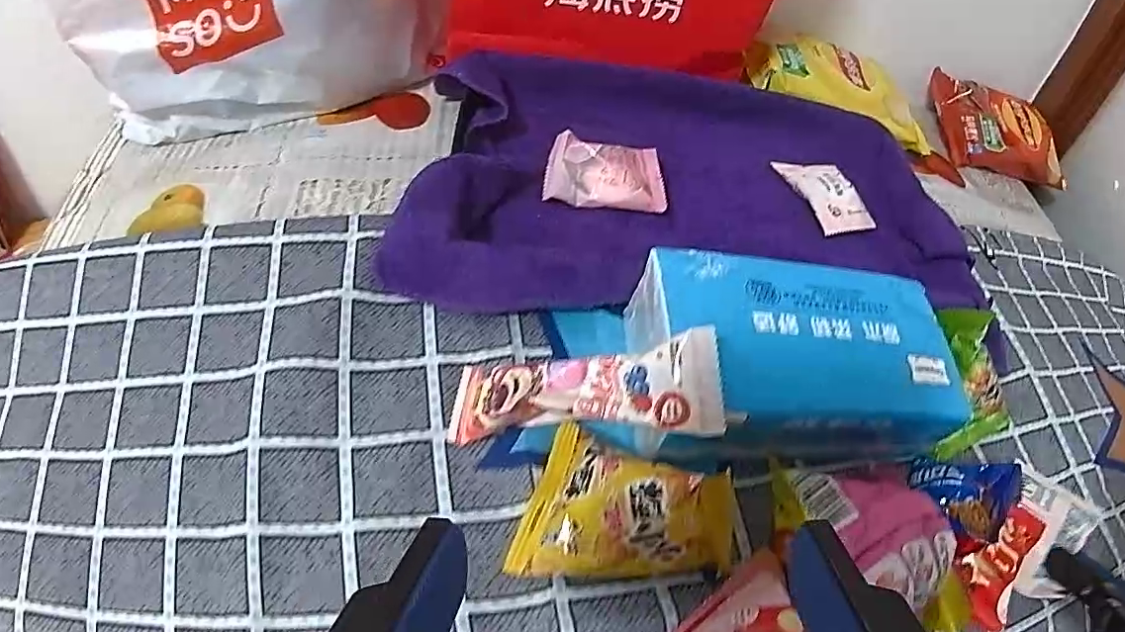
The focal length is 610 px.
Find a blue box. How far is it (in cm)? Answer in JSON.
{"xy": [838, 362], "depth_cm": 25.2}
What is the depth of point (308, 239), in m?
0.288
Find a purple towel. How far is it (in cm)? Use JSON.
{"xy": [541, 264], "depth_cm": 27.8}
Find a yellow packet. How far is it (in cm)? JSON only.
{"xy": [608, 514], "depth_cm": 21.6}
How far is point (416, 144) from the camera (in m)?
0.363
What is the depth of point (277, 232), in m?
0.283
